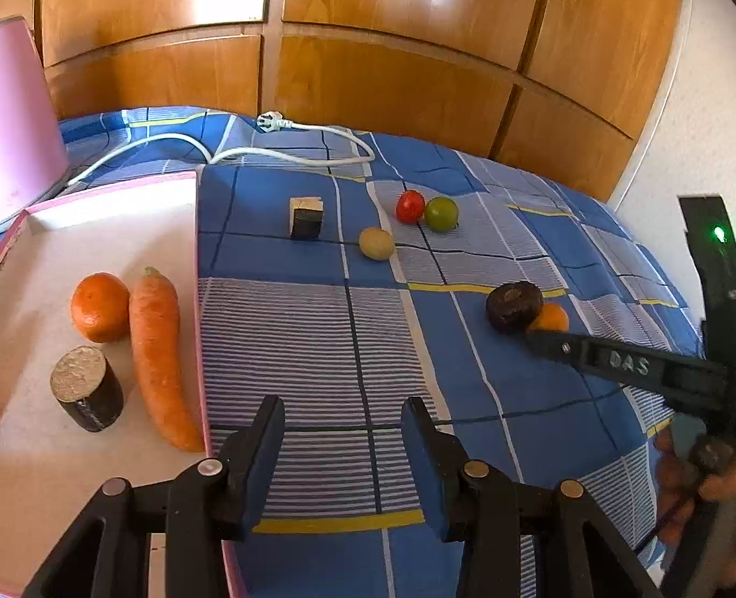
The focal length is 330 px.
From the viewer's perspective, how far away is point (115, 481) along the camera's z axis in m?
0.06

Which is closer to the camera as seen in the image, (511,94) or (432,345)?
(432,345)

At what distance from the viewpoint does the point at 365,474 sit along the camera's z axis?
138 millimetres

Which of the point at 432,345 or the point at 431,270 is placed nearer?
the point at 432,345

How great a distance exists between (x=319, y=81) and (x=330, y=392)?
0.43m

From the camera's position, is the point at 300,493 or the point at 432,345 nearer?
the point at 300,493

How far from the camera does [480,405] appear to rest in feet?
0.58

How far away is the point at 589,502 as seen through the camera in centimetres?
5.6

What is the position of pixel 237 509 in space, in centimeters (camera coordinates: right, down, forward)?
(-3.0, 4.9, 6.1)

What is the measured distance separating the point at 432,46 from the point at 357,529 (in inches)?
21.40

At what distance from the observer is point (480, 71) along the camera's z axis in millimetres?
408

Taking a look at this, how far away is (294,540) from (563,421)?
0.17 meters

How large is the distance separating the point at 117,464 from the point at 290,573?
0.09 meters

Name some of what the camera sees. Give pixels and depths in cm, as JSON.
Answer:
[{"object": "pink tray", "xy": [90, 211], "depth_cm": 20.9}, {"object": "carrot", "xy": [158, 356], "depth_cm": 13.0}]

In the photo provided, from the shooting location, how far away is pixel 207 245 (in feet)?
0.74

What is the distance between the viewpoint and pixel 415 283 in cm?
24.5

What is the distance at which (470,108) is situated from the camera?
0.46 meters

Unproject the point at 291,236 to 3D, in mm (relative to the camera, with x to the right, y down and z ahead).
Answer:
(-59, -49, 251)
